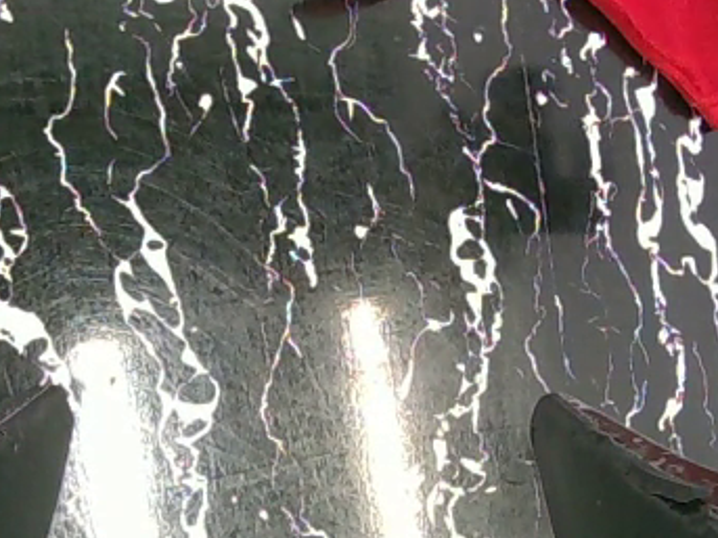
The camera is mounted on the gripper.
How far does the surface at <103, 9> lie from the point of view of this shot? approx. 0.33 metres
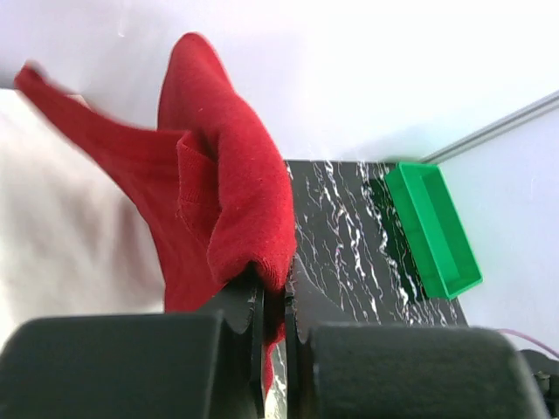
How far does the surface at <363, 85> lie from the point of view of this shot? approx. 0.50 metres
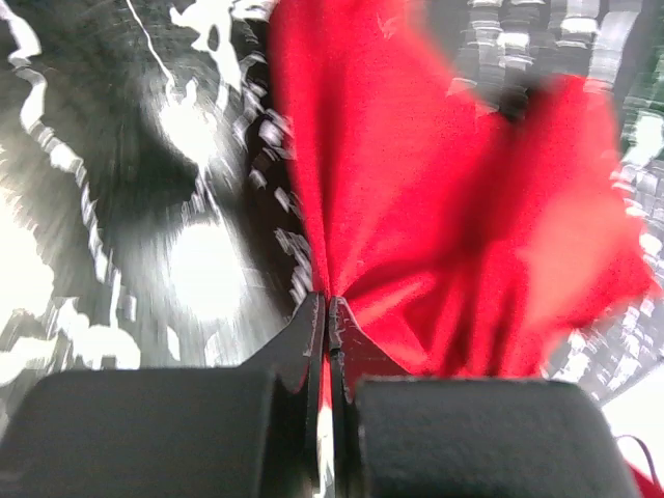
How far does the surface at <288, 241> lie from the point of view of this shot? approx. 0.21 metres
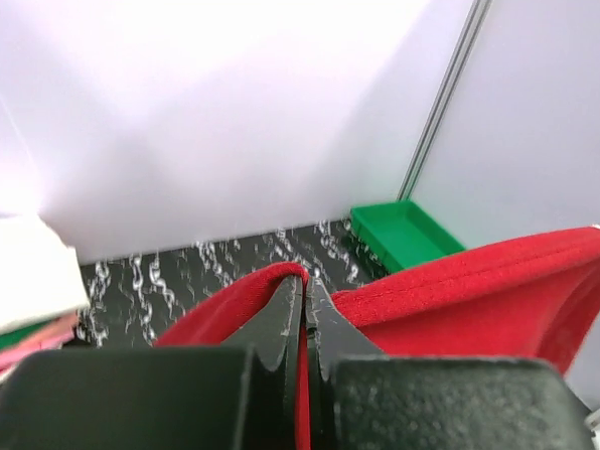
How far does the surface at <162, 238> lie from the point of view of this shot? approx. 0.94 metres
